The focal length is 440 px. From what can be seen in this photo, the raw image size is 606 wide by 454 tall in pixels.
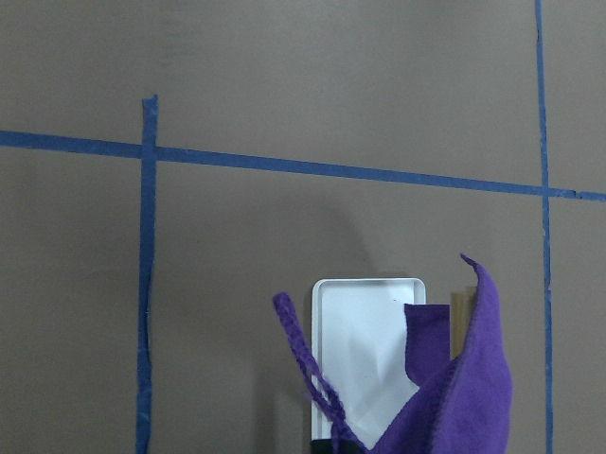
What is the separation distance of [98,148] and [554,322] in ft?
1.54

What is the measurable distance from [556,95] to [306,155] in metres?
0.32

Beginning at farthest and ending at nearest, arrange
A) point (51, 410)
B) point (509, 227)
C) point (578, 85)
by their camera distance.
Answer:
point (578, 85) → point (509, 227) → point (51, 410)

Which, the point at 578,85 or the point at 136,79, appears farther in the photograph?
the point at 578,85

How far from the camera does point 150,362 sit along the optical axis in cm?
30.3

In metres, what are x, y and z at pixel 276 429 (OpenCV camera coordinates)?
(-0.020, 0.154, 0.339)

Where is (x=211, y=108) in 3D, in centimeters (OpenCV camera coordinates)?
(-6.9, -9.1, 32.9)

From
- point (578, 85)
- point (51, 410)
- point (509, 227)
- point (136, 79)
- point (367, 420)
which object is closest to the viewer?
point (51, 410)

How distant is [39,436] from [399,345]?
0.901 ft

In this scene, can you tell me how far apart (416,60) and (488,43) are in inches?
3.82

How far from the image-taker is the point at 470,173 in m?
0.43

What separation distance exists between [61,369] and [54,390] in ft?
0.04

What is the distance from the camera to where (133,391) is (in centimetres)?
29.9

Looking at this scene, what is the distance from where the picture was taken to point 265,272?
1.119 feet

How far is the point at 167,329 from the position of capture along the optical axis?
1.016 ft

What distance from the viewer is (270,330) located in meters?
0.34

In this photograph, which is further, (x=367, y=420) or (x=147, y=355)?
(x=367, y=420)

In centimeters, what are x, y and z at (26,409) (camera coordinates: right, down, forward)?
(-17.3, 11.2, 27.3)

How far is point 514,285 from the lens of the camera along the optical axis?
1.472 feet

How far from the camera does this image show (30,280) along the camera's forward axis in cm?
27.7

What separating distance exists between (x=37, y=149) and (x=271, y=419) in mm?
251

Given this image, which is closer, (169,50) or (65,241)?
(65,241)

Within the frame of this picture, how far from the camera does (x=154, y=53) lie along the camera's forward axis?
314 millimetres
